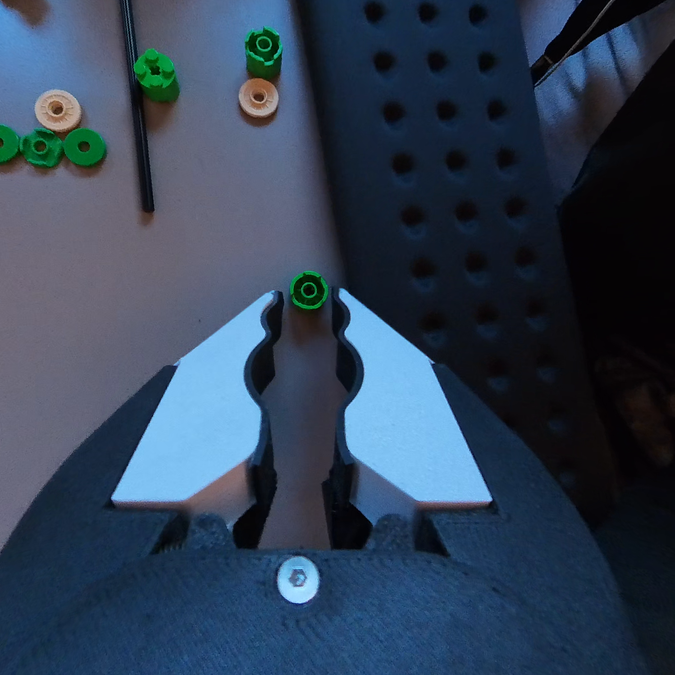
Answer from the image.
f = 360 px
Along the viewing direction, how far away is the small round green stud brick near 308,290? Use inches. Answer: About 6.3 in.
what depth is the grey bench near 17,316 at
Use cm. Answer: About 13.6 cm.
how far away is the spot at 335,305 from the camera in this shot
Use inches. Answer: About 5.0 in.
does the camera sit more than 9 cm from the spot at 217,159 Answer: Yes.
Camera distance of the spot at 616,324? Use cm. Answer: About 21.4 cm.
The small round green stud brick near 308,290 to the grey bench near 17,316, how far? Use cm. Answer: About 11.9 cm.
